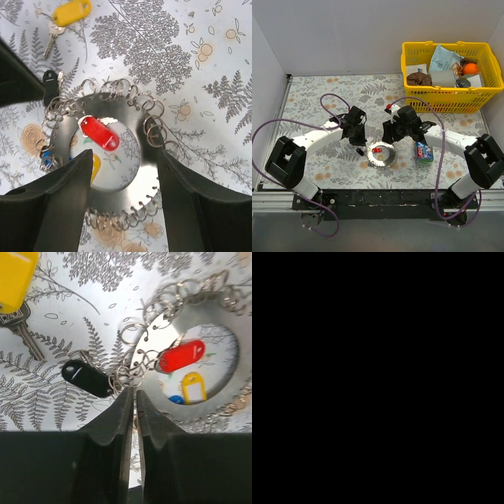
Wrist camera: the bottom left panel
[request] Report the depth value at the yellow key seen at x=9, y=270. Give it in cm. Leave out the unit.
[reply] 13.3
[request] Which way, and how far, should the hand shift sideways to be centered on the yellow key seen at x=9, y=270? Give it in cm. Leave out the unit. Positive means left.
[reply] 7.4
